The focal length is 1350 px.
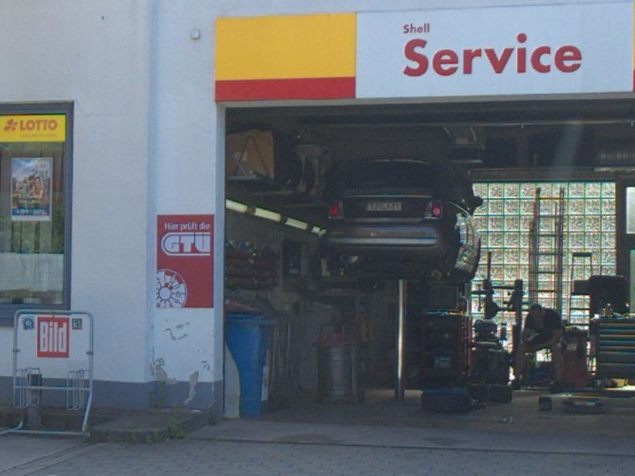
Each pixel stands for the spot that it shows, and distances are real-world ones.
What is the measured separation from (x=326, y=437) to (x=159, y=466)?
244cm

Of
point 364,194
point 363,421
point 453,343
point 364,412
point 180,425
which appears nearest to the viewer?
point 180,425

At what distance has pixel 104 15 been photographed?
1358 cm

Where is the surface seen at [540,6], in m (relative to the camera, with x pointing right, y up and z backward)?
(2.10, 2.09, -13.07)

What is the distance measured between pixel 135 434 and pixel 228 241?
2.95 metres

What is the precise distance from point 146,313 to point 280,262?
5191mm

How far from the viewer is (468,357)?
2110cm

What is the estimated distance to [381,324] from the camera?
22.0 metres

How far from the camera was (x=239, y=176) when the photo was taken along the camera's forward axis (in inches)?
562

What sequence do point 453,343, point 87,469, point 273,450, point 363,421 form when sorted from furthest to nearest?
1. point 453,343
2. point 363,421
3. point 273,450
4. point 87,469

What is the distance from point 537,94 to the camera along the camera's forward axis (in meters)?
13.1

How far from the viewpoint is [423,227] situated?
15625 mm

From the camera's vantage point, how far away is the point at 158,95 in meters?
13.7

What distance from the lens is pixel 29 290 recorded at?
13.9m

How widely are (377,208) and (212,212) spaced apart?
9.28 feet

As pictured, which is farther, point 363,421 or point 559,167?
point 559,167

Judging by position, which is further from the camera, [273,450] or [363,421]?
[363,421]

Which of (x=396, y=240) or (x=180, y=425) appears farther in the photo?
(x=396, y=240)

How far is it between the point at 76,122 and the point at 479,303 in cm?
1001

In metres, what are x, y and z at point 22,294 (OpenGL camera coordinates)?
(-3.08, -0.57, -13.89)

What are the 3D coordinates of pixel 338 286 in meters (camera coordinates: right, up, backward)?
(0.30, -0.69, -20.07)

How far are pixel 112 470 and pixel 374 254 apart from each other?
651 cm

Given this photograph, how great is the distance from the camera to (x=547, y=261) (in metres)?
21.9
